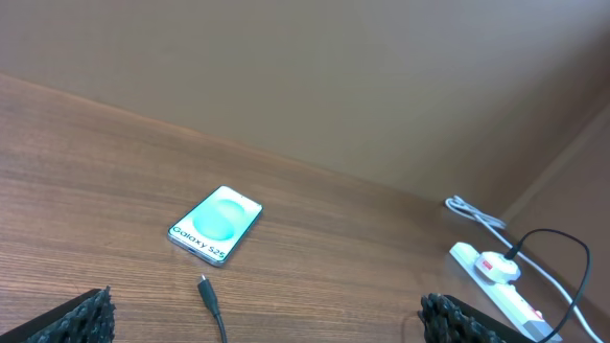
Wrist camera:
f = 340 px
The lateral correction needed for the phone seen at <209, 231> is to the left.
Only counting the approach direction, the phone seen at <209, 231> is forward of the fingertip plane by 25 cm.
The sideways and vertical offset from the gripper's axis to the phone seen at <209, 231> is 8 cm to the left and 14 cm down.
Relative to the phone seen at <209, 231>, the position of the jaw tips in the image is lower.
